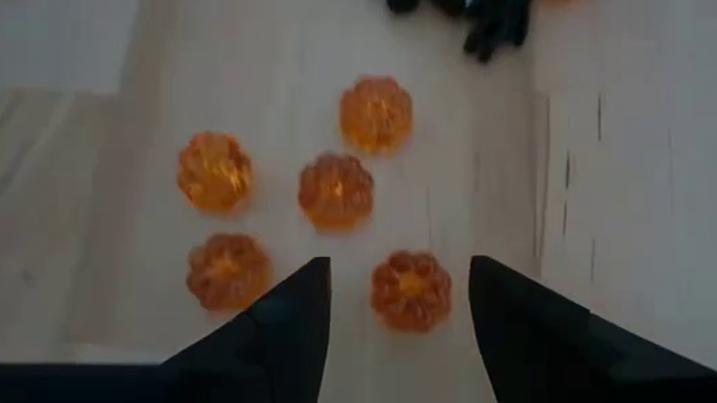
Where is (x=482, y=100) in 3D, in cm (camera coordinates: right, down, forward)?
(4.0, -3.3, 14.5)

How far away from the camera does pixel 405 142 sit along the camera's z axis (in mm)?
141

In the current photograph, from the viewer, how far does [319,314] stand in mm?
88

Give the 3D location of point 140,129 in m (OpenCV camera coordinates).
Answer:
(-0.071, -0.023, 0.141)

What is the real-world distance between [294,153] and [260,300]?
0.068 metres

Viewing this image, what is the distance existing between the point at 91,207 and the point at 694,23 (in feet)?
0.686

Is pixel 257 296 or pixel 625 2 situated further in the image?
pixel 625 2

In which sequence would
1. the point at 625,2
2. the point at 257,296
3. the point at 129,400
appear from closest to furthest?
the point at 129,400 < the point at 257,296 < the point at 625,2

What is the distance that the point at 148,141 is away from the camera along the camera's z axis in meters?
0.141

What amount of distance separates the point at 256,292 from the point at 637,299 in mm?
112

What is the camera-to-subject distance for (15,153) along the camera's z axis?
139 mm

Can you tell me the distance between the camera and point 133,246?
133mm

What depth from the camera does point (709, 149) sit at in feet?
0.465

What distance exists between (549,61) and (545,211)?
52 mm

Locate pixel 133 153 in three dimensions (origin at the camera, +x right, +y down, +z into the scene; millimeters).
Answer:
(-72, -15, 140)

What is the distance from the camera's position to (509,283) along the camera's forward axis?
0.088 m

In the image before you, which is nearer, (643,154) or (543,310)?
(543,310)

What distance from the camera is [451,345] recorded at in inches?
5.02

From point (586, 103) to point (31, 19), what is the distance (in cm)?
19.1

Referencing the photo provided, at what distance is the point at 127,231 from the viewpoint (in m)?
0.134

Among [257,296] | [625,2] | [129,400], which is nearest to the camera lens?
[129,400]

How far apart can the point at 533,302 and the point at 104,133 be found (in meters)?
0.135
